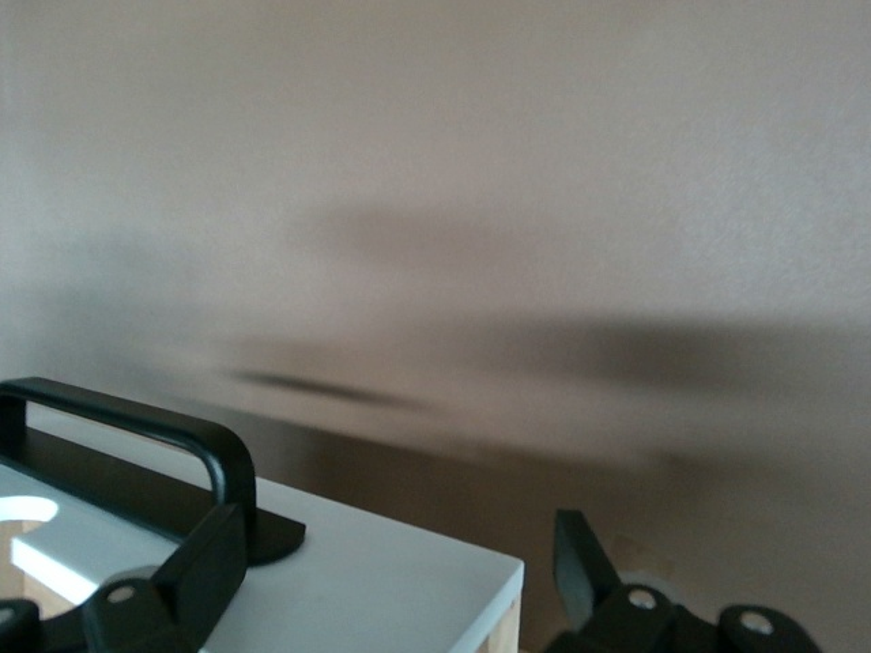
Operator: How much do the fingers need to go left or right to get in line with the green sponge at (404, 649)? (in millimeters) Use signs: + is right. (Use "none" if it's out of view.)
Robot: none
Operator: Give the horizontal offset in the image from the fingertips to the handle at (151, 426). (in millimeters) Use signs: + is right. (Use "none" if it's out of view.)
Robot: -84
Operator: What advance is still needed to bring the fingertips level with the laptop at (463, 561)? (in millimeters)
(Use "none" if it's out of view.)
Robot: none
